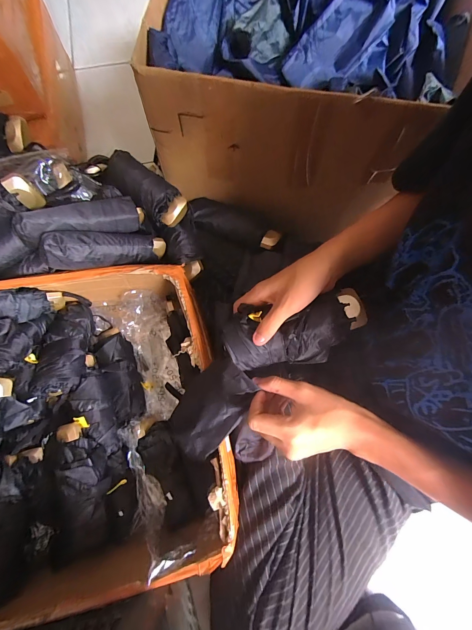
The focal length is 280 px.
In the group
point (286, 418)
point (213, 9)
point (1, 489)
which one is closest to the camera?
point (286, 418)

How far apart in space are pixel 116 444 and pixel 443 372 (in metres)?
0.456

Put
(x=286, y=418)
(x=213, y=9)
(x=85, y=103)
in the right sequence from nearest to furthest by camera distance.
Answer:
(x=286, y=418) < (x=213, y=9) < (x=85, y=103)

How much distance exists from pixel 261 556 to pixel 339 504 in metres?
0.122

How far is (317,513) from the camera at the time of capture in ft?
1.260

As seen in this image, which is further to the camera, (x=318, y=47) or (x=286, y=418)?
(x=318, y=47)

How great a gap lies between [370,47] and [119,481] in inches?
30.06

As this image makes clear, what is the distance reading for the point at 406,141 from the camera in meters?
0.360

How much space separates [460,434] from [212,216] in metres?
0.439

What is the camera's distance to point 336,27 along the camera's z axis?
420 mm

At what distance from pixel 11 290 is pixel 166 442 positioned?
13.19 inches

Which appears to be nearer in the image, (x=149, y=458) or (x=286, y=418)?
(x=286, y=418)

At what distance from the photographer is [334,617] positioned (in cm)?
34.9

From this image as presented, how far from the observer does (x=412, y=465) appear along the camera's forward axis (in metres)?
0.273

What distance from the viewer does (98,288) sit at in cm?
49.0

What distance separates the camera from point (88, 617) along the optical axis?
0.985 ft

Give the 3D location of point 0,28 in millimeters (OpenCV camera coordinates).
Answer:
(-364, -443, 434)

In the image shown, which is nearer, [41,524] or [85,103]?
[41,524]

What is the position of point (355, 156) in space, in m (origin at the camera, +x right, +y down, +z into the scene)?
(0.168, -0.221, 0.394)

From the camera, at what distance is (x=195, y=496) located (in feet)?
1.483

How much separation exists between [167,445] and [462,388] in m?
0.415

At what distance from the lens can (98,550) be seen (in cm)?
42.0

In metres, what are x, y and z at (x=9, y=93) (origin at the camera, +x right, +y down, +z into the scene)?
(-0.378, -0.370, 0.469)
